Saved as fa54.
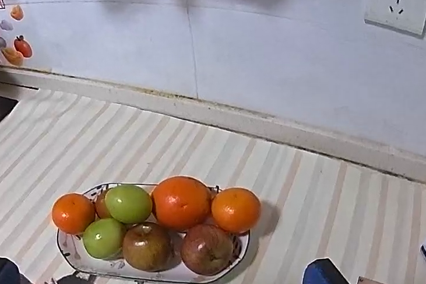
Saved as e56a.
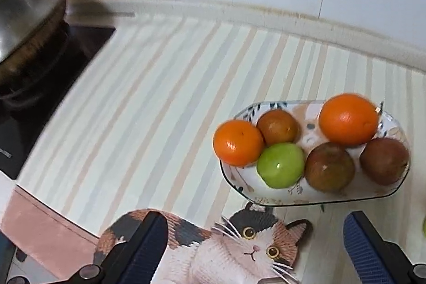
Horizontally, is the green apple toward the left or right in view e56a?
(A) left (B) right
B
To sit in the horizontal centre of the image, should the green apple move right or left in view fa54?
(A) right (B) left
A
